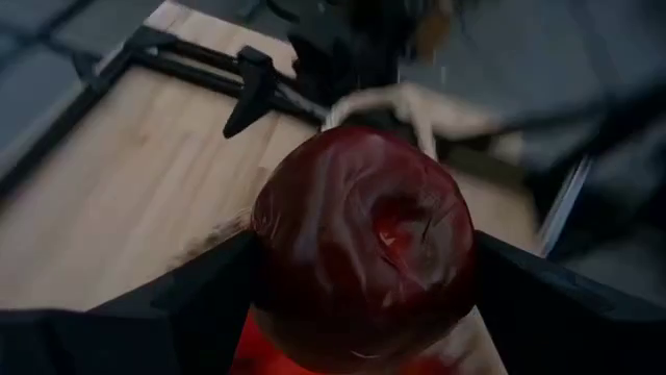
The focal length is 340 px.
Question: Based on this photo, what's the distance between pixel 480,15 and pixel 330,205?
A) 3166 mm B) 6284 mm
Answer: A

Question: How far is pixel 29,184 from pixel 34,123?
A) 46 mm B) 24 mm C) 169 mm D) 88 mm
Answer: D

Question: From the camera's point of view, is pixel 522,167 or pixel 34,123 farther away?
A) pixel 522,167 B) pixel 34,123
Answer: A

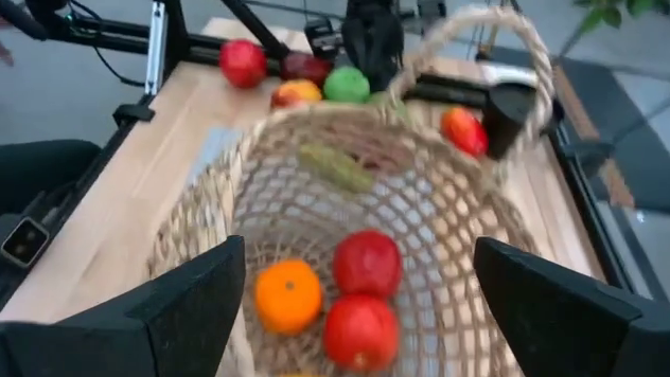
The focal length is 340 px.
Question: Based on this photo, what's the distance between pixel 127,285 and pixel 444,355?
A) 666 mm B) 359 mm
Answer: B

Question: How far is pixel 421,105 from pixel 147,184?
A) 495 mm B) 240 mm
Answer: A

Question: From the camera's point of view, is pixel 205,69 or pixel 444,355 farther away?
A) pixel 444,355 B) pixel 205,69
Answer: B

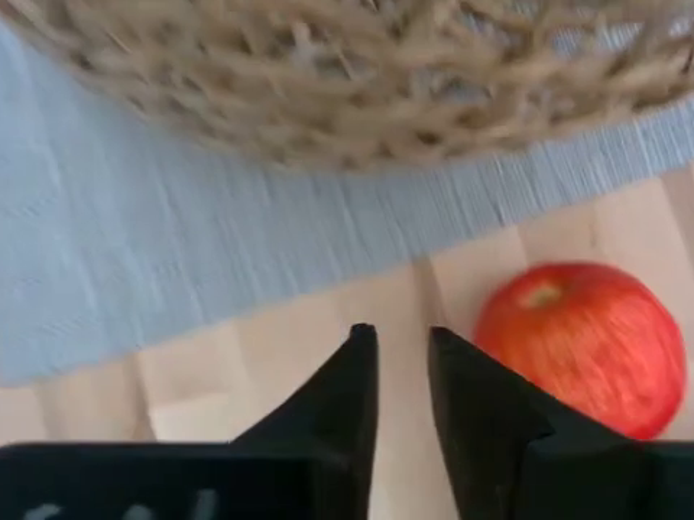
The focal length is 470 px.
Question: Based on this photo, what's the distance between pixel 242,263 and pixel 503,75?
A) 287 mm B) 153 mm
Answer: B

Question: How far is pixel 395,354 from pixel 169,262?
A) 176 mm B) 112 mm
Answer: B

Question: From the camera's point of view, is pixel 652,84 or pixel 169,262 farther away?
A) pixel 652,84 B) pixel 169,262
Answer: B

